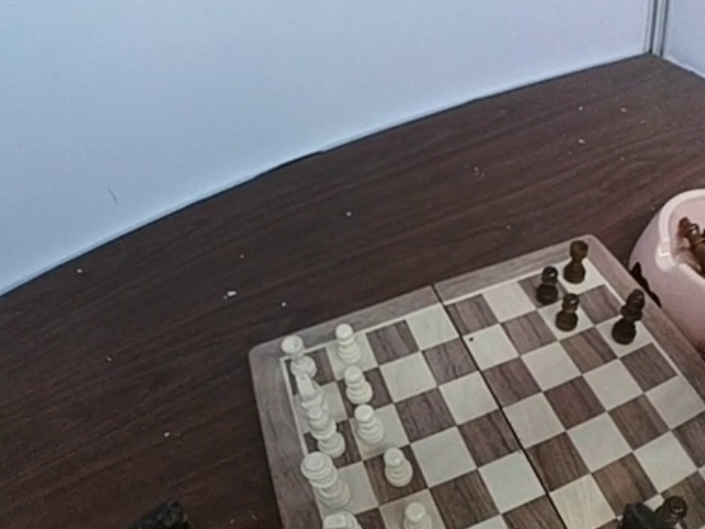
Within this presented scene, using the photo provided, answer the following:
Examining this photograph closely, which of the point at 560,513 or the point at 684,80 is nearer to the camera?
the point at 560,513

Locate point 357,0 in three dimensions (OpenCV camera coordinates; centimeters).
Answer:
(0.0, -30.5, 53.7)

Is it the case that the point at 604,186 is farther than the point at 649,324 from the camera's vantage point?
Yes

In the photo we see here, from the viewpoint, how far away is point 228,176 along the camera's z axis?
0.600m

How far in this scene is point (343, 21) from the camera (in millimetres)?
546

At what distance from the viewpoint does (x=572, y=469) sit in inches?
9.83

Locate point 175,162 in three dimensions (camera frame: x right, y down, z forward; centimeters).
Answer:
(-20.8, -11.9, 56.5)

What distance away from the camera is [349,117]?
62.0cm

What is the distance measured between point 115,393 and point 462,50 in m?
0.570

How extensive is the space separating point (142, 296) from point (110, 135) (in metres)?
0.193

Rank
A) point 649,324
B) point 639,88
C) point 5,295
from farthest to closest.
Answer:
point 639,88, point 5,295, point 649,324

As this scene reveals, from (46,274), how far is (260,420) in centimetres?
37.0

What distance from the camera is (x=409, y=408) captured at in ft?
0.988

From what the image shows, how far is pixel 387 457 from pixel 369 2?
0.499 meters

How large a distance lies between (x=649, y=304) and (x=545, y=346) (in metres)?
0.091

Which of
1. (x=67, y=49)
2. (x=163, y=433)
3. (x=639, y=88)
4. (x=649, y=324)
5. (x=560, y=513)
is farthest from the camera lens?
(x=639, y=88)

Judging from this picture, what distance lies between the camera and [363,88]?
60.4 centimetres

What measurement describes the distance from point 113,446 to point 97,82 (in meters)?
0.367

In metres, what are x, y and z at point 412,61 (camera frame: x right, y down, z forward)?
(0.073, -0.258, 0.607)

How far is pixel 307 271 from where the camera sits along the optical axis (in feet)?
1.470

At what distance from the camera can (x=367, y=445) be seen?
0.289 meters

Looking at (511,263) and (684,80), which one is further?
(684,80)

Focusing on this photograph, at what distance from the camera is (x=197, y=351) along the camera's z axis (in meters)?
0.402
